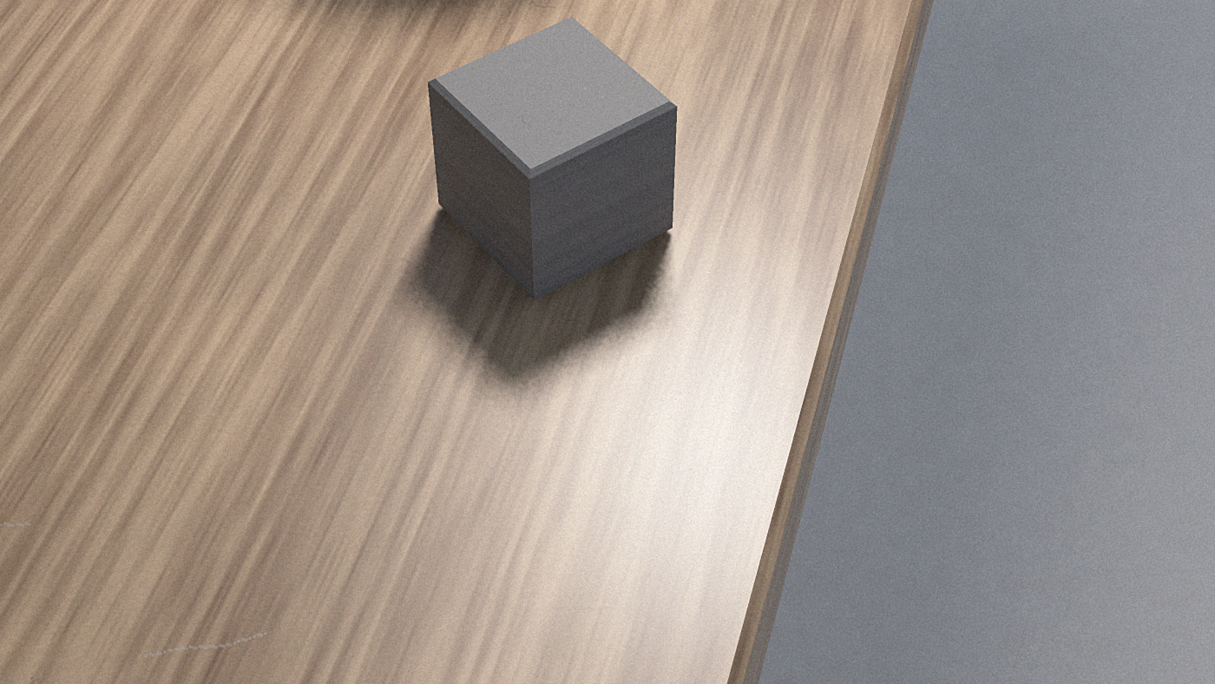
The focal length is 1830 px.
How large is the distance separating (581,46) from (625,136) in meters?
0.021

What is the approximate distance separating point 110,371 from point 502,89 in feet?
0.240

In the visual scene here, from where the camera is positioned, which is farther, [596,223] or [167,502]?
[596,223]

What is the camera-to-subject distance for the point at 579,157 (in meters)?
0.271

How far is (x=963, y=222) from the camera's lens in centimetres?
139.2

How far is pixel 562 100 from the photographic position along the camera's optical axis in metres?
0.278

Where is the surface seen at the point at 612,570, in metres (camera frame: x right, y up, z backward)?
(0.001, -0.032, -0.253)

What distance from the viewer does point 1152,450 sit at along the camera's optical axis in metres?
1.242

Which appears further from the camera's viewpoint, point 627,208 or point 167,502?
point 627,208

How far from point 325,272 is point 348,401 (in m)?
0.028

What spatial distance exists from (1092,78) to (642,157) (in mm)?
1301

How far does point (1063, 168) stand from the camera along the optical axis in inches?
56.40

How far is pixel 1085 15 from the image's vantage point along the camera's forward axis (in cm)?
156.4

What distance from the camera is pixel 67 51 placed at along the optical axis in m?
0.329

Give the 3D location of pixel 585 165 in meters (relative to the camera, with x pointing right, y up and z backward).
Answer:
(-0.003, 0.026, -0.273)

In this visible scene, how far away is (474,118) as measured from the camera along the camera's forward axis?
0.275 metres

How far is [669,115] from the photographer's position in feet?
0.914

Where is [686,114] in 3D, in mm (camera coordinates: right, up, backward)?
(14, 40, -318)

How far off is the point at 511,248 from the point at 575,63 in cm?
3.0

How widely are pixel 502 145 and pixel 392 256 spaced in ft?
0.109
